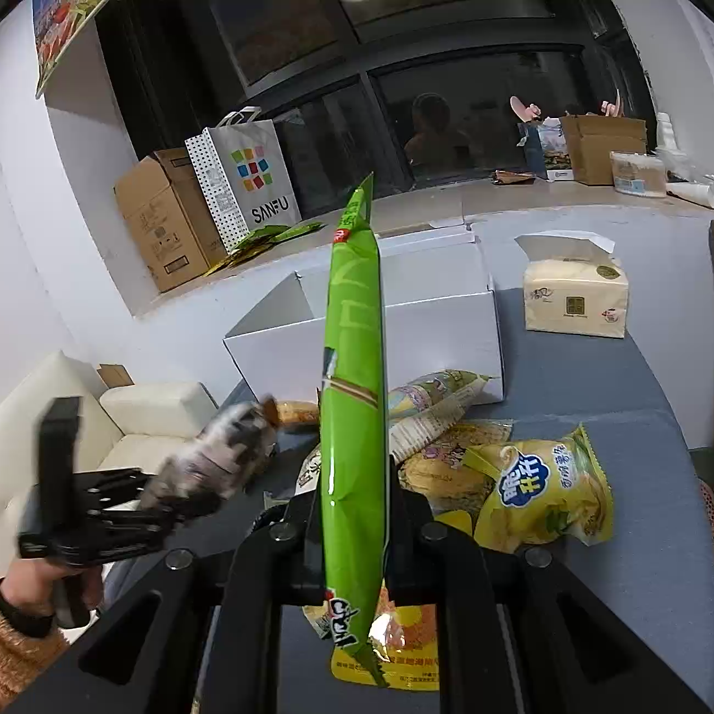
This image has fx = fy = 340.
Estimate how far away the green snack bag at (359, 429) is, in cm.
7.7
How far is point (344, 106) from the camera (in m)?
0.803
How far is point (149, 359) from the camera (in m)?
0.938
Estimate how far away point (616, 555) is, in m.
0.156
